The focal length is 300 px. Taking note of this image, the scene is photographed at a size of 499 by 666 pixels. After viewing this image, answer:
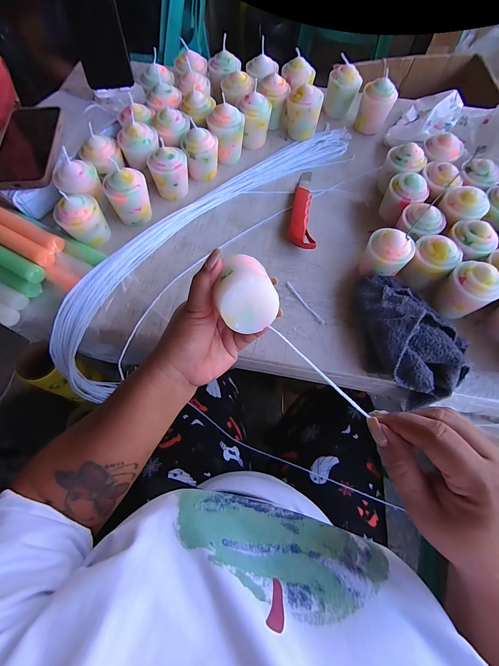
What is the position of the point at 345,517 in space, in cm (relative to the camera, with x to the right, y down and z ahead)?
(13.3, 25.5, 41.6)

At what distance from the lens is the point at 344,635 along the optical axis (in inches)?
7.19

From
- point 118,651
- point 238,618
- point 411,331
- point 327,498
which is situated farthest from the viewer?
point 327,498

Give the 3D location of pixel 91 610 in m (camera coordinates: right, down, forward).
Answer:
(-0.083, 0.146, 0.158)

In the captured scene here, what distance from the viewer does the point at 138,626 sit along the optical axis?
0.159m

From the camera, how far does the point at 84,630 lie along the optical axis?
0.151 m

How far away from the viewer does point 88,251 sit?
42.6 cm

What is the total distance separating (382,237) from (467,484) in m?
0.300

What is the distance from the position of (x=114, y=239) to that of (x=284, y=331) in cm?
29.8

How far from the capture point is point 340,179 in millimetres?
514

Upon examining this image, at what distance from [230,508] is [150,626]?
0.091 meters

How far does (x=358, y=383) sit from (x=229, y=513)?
0.231 meters

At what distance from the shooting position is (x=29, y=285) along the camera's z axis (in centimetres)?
39.1

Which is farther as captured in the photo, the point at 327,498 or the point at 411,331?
the point at 327,498

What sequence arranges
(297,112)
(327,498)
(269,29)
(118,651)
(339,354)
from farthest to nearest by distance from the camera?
(269,29), (297,112), (327,498), (339,354), (118,651)

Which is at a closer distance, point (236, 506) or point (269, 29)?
point (236, 506)

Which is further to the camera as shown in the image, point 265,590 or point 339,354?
point 339,354

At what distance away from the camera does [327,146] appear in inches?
21.04

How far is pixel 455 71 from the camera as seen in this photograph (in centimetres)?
75.6

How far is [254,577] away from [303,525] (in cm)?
6.2

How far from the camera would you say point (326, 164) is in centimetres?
52.3

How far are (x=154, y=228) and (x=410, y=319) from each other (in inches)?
14.07

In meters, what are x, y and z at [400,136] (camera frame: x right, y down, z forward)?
(0.260, -0.337, 0.518)
